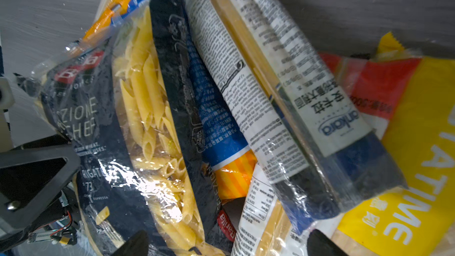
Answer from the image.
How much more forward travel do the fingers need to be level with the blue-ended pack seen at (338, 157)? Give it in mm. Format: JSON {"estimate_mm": 33}
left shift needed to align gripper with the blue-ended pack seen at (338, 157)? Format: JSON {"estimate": false}
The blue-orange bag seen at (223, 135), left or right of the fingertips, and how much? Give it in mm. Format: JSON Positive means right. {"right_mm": -5}
